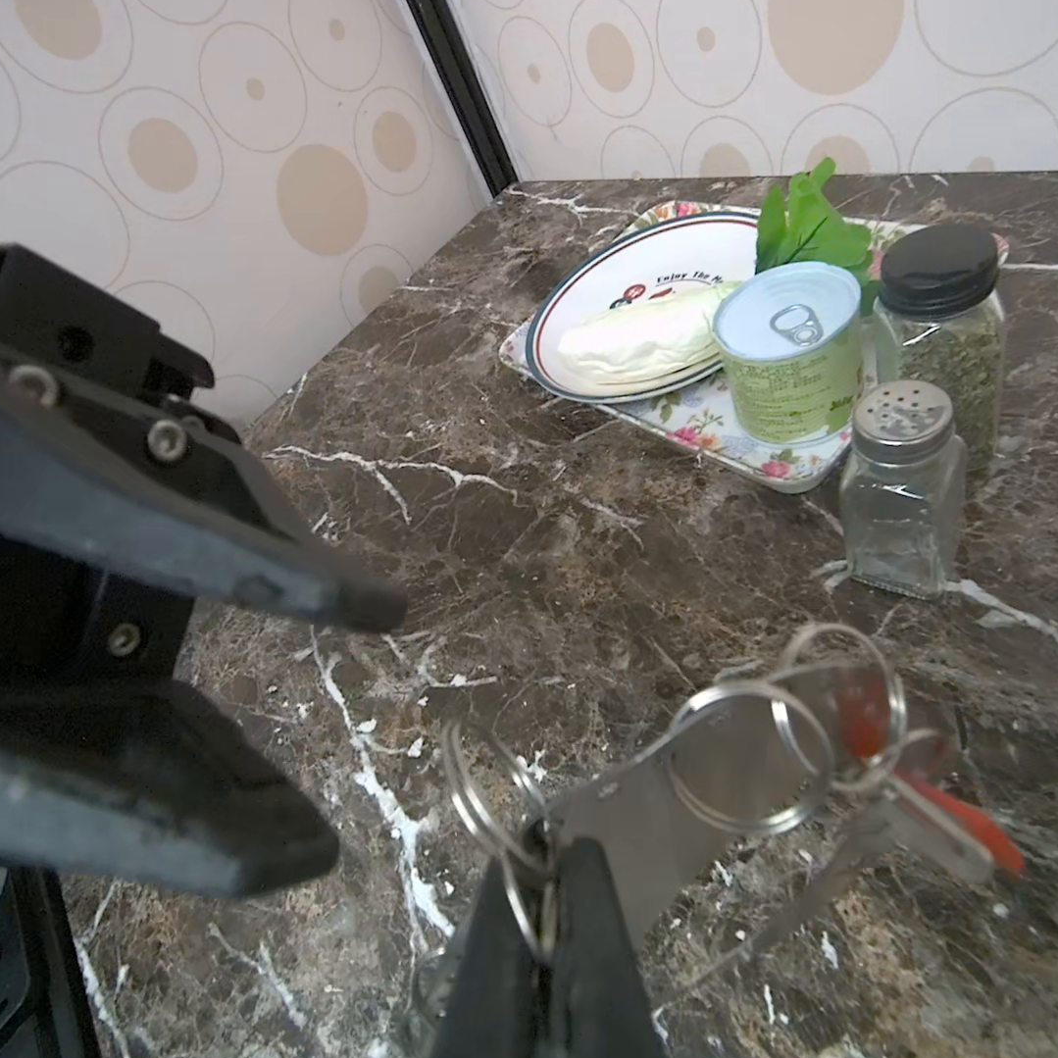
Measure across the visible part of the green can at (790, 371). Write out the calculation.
True span ≈ 9.1 cm
Opposite edges: (784, 266), (794, 442)
Span in pixels = √((794 - 784)² + (442 - 266)²) = 176 px
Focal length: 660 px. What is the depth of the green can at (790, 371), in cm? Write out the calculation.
Distance = focal length × true span / span in pixels = 660 × 9.1 / 176 = 34.1 cm
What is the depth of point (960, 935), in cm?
21.8
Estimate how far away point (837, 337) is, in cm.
32.7
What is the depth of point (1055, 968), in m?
0.204
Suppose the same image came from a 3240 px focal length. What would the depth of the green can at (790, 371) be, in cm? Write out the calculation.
Distance = focal length × true span / span in pixels = 3240 × 9.1 / 176 = 167.5 cm
